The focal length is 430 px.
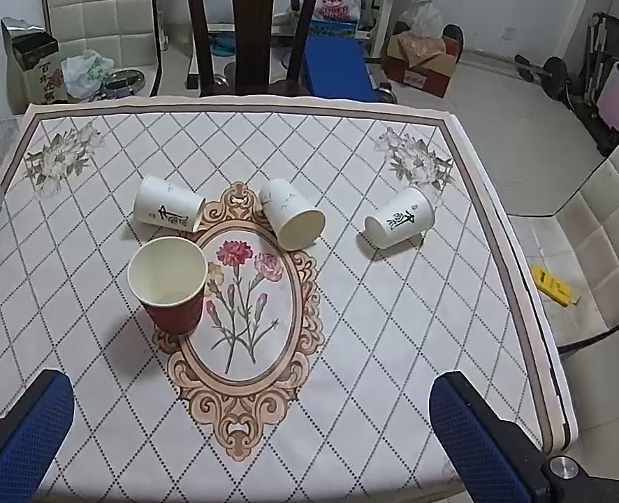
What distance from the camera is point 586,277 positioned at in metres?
1.065

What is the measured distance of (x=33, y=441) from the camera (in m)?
0.082

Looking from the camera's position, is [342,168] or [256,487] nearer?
[256,487]

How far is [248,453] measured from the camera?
17.63 inches

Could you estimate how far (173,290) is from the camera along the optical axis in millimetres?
467

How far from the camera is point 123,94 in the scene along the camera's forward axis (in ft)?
4.111

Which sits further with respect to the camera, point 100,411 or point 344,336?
point 344,336

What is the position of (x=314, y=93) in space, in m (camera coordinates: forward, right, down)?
(1.712, 0.031, -0.657)

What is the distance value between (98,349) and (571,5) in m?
3.408

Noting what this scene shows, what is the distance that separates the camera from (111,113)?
29.45 inches

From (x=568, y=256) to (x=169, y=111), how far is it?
112.3cm

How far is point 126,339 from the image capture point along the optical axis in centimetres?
50.2

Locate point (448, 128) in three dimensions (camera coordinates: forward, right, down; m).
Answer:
(0.861, 0.303, -0.258)

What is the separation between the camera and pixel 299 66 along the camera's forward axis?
1420mm

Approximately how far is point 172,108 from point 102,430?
60.1cm

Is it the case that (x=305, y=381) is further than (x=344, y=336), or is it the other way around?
(x=344, y=336)

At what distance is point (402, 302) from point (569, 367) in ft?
3.797
